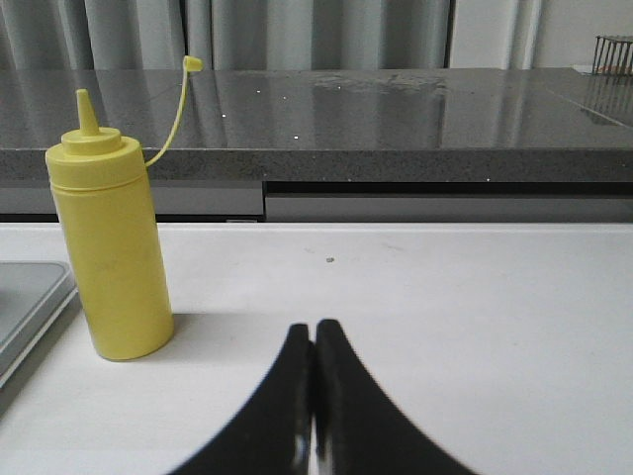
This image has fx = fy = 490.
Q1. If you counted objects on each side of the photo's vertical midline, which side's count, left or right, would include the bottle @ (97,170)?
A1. Left.

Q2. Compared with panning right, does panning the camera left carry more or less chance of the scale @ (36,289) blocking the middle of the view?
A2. More.

